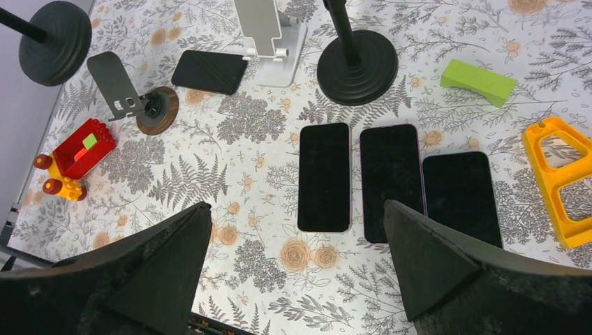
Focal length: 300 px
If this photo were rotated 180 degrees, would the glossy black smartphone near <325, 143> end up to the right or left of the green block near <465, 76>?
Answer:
right
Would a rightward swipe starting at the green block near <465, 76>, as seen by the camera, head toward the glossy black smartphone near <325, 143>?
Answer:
no
